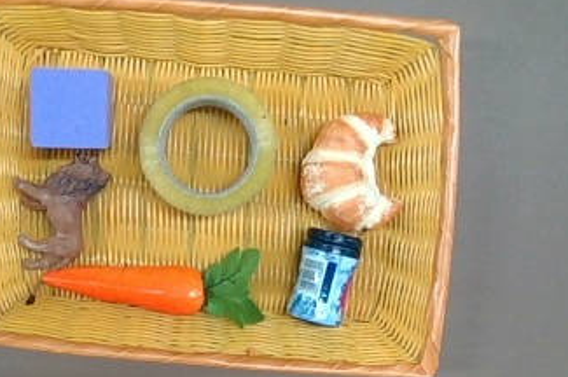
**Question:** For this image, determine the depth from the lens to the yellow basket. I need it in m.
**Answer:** 0.576 m

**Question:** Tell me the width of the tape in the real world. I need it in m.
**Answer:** 0.111 m

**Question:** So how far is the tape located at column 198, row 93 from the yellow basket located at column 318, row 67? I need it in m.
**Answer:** 0.112 m

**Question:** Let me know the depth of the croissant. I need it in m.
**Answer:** 0.553 m

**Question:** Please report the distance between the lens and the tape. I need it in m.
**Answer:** 0.544 m

